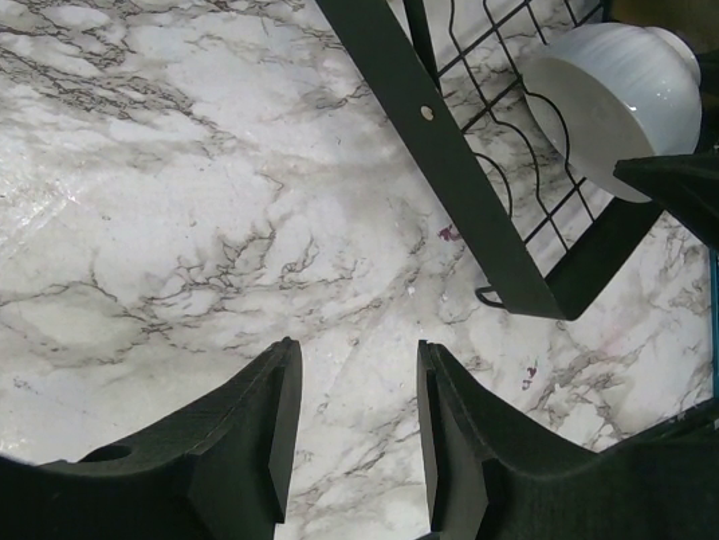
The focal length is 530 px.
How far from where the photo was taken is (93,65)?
26.0 cm

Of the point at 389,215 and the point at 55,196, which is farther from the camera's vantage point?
the point at 389,215

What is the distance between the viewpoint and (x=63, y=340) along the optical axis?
25.9 cm

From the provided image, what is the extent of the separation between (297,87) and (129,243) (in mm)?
127

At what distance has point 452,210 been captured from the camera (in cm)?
32.5

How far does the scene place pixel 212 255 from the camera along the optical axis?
29.0 cm

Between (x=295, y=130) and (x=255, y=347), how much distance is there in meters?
0.13

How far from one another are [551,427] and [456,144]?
26.3 centimetres

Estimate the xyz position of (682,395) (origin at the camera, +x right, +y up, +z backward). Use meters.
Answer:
(0.322, -0.125, -0.503)

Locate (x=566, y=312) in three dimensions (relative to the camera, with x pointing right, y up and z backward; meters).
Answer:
(0.131, -0.027, -0.326)

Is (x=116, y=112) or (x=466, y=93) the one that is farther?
(x=466, y=93)

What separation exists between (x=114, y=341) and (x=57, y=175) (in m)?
0.08

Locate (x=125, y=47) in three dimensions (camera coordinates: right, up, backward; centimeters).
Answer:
(-11.5, 10.9, -26.6)

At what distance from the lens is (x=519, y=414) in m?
0.09

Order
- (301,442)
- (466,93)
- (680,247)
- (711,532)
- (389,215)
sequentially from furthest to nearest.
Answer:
(680,247), (466,93), (389,215), (301,442), (711,532)

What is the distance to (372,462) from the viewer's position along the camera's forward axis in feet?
1.12

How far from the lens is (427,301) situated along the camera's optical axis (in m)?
0.36

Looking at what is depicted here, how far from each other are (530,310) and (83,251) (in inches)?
10.12

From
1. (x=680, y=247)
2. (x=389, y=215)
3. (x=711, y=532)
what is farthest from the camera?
(x=680, y=247)

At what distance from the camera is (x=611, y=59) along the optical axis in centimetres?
28.2

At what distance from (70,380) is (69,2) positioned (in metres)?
0.18

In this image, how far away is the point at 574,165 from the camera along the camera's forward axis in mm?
376

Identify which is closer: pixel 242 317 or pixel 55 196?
pixel 55 196
